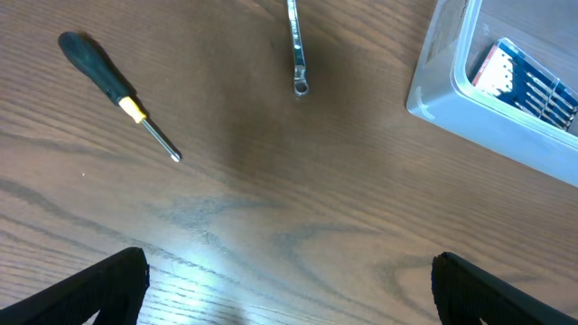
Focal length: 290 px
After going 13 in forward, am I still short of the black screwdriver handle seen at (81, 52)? no
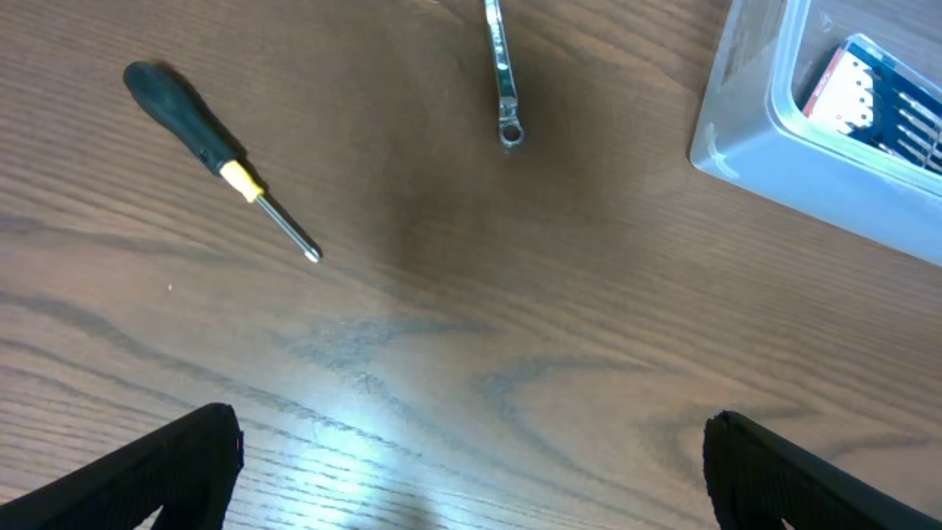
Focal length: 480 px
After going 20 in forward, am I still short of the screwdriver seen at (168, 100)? no
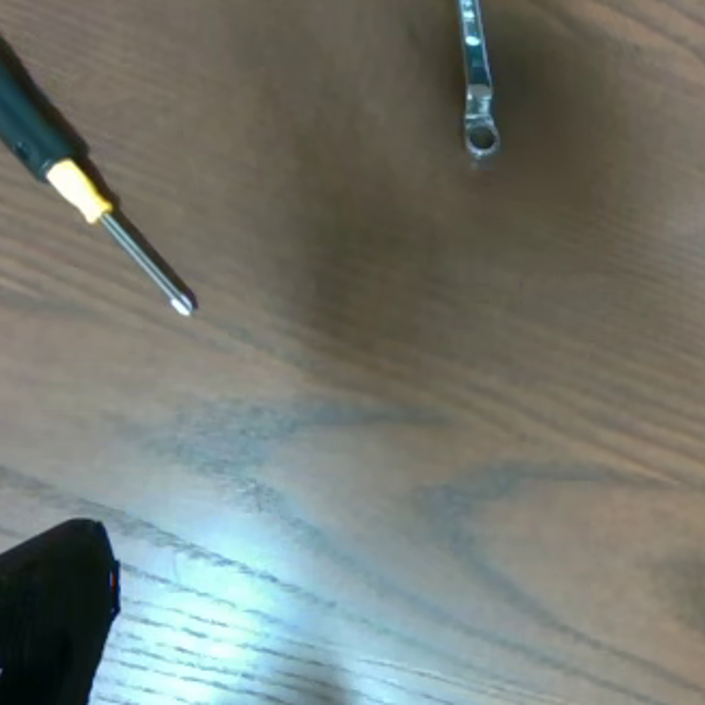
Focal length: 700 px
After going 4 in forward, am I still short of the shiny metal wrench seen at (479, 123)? yes
